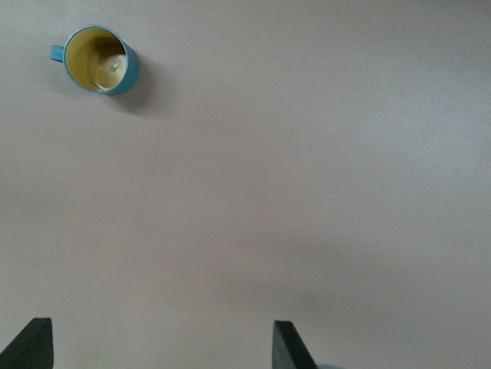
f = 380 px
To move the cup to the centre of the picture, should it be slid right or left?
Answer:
right
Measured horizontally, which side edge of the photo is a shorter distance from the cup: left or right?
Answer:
left
